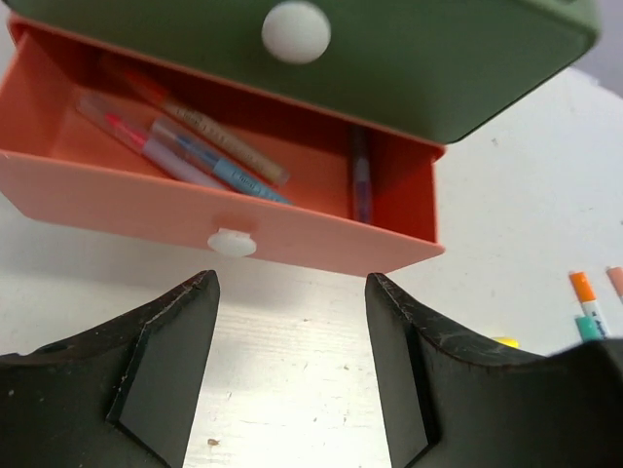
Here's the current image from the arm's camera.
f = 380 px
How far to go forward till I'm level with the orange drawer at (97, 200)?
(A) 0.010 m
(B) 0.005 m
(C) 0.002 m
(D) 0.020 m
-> (D)
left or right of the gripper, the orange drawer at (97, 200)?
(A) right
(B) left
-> (B)
